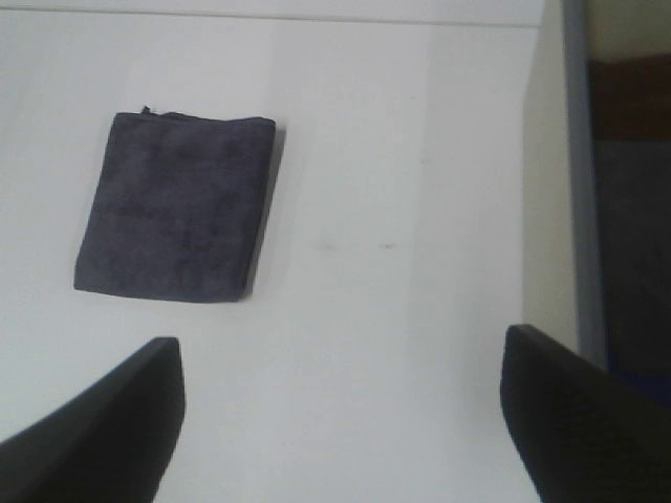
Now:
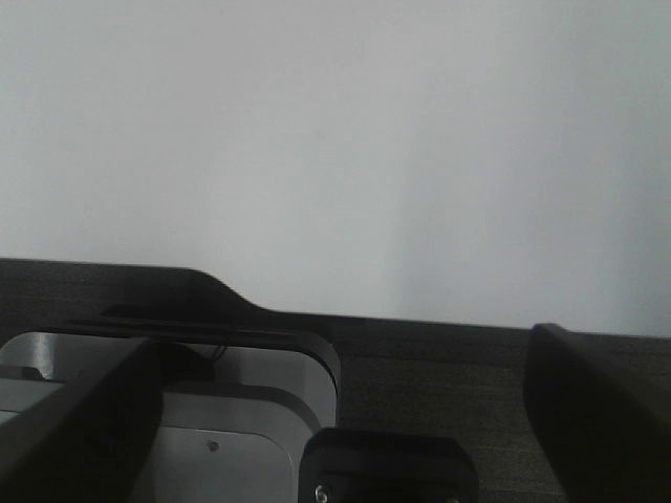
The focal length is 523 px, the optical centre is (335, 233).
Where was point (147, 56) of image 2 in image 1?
[225, 459]
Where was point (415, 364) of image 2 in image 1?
out of view
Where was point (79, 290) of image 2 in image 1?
out of view
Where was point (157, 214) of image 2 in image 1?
out of view
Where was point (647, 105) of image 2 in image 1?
out of view
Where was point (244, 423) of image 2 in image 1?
out of view
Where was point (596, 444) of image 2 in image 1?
on the gripper
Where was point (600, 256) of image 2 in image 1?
out of view
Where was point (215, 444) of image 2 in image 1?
out of view
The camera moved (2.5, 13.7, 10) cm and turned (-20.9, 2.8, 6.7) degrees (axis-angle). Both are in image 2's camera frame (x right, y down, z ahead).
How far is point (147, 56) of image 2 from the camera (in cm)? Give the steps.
Match in image 1: (225, 459)
Lens distortion: small
With the camera's turn undone = (225, 459) rotated by (20.9, -2.8, -6.7) degrees = (223, 269)
Shift in y = 269 − 56 = 213 px
Pixels from centre = 269 − 233 = 36 px
Depth = (focal length × move down − pixels from centre × move ahead) ÷ shift = (523 × 13.7 − 36 × 10) ÷ 213 = (7165.1 − 360) ÷ 213 = 6805.1 ÷ 213 = 31.9 cm
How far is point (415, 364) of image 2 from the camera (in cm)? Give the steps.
Match in image 1: out of view, so can't triangulate
Estimated depth ≈ 126.9 cm
